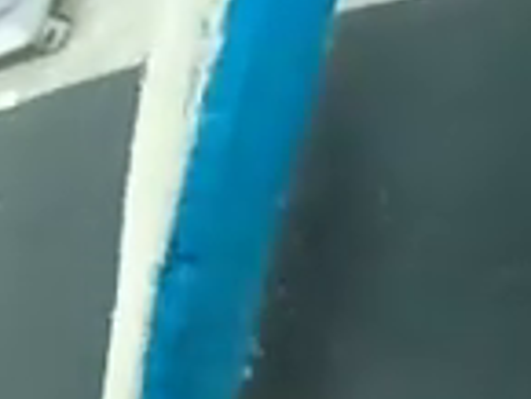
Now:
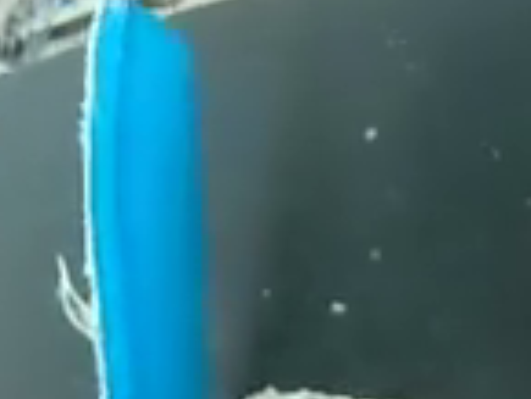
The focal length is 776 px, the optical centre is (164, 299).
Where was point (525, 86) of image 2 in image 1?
[409, 145]
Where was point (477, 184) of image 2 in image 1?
[371, 233]
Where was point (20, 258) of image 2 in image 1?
out of view
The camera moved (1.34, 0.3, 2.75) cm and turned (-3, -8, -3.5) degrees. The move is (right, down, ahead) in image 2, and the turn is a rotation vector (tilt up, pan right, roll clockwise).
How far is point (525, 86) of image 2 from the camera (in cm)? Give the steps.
In image 1: (409, 145)
Lens distortion: too large to triangulate
Depth ≈ 17.7 cm
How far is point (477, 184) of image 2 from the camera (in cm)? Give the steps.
In image 1: (371, 233)
Lens distortion: too large to triangulate
Depth ≈ 18.4 cm
